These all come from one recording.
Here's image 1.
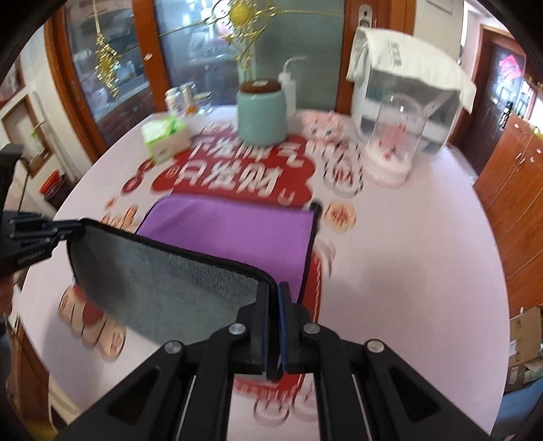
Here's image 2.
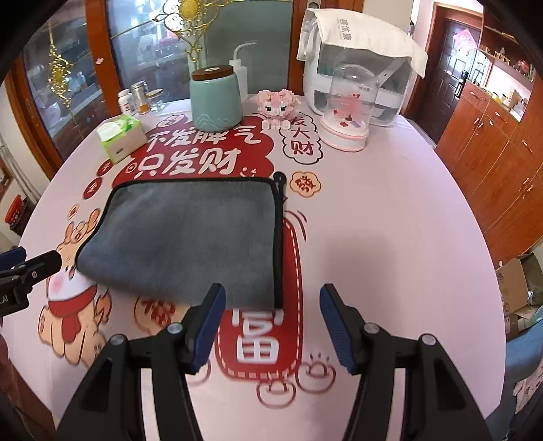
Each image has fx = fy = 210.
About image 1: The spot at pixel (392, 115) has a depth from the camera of 275 mm.
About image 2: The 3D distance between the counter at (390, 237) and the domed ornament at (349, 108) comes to 252 mm.
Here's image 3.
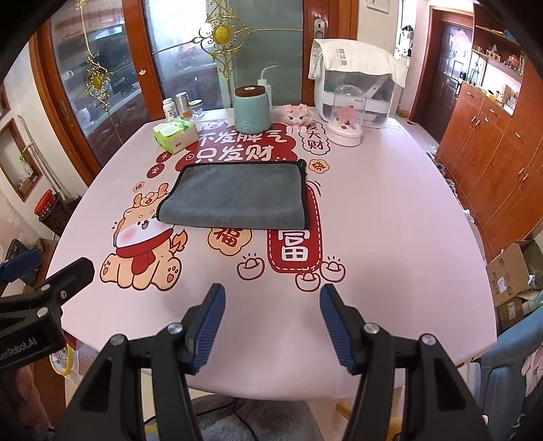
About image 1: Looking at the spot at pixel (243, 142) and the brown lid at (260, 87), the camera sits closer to the brown lid at (260, 87).
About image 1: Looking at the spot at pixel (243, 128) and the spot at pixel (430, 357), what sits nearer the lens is the spot at pixel (430, 357).
